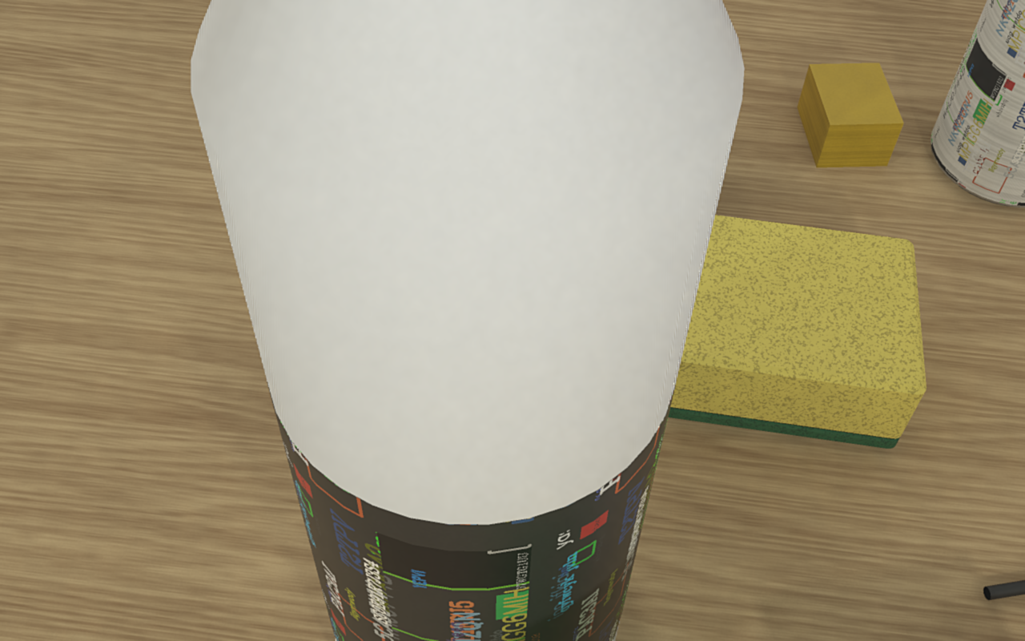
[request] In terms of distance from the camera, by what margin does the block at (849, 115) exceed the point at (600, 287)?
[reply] 31.8 cm.
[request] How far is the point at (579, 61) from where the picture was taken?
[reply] 14.5 cm.
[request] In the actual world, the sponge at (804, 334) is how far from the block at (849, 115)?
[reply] 13.7 cm.
